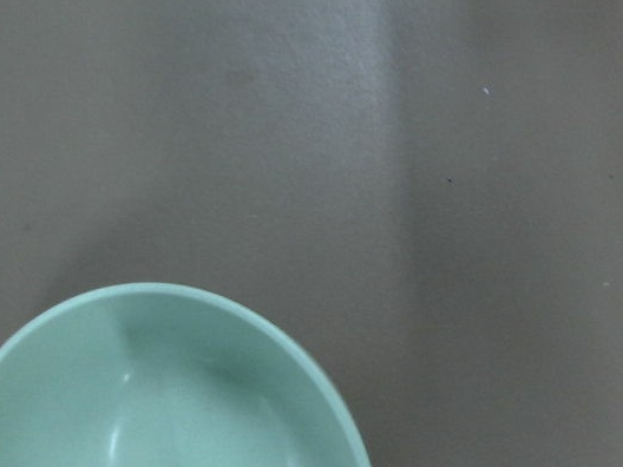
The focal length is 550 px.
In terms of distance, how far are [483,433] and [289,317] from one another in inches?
3.59

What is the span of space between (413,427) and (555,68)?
16.7 centimetres

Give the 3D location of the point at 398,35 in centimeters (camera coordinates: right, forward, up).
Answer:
(3.9, 24.3, 8.9)

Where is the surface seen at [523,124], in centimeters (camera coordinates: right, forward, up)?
(9.3, 23.6, 4.8)

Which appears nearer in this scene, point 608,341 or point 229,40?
point 608,341

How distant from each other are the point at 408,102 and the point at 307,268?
0.086 metres

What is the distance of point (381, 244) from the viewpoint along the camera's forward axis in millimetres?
232

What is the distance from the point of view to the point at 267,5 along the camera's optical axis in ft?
0.812

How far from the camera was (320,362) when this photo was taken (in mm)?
227

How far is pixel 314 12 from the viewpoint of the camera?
9.69 inches

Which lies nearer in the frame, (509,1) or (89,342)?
(89,342)

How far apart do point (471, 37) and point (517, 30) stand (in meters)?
0.021

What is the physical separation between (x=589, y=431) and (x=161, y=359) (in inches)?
6.86

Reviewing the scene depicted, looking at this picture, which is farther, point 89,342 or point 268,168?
point 268,168

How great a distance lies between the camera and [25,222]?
0.238m

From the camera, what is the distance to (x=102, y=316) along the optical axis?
0.203m

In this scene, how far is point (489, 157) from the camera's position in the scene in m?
0.235

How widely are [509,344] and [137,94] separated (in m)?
0.193

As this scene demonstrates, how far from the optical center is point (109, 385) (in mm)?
216

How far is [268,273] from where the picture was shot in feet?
0.761

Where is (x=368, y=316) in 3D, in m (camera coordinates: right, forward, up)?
(0.024, 0.228, -0.035)
